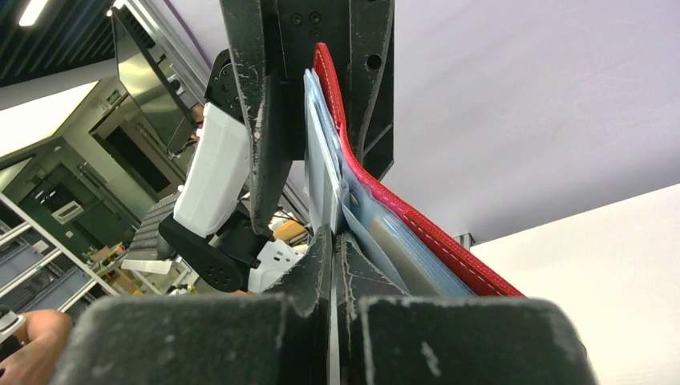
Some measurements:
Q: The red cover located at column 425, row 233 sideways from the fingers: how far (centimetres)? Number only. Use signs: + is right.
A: +2.8
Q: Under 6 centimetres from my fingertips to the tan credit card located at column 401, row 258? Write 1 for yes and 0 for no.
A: 1
